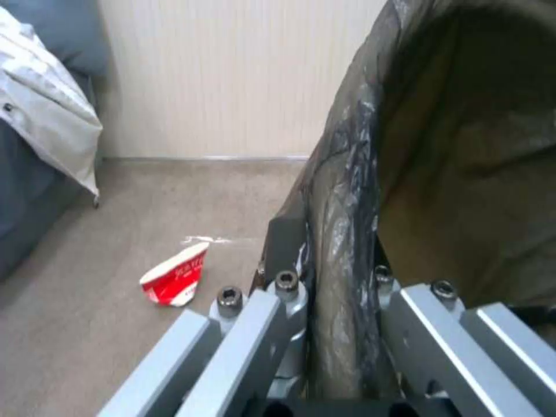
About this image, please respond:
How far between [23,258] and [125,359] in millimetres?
390

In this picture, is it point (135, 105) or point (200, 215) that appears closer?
point (200, 215)

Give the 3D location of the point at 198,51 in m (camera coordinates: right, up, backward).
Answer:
(-0.274, 0.413, -0.973)

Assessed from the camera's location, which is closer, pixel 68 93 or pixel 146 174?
pixel 68 93

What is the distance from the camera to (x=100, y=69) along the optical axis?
897mm

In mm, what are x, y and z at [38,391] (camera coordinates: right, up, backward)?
(-405, -228, -477)

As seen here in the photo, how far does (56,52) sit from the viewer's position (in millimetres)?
786

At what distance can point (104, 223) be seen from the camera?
0.81 meters

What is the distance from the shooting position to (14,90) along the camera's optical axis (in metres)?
0.63

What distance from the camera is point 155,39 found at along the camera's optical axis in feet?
3.10

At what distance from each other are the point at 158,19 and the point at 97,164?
0.45 meters

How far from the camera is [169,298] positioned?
60.3cm

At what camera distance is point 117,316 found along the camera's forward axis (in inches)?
23.38

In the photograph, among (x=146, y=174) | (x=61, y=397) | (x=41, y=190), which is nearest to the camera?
(x=61, y=397)

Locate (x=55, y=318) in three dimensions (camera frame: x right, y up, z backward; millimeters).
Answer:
(-458, -164, -579)

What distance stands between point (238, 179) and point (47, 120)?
55.0 cm

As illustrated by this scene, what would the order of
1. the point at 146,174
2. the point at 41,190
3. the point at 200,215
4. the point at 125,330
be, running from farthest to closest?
the point at 146,174, the point at 200,215, the point at 41,190, the point at 125,330

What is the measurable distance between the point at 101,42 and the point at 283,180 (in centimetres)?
66.9

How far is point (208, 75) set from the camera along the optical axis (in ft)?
3.31

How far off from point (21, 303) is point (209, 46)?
29.42 inches

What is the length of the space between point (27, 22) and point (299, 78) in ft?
2.62

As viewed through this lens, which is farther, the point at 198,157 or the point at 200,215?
the point at 198,157

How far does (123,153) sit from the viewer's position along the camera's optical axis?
1081 mm
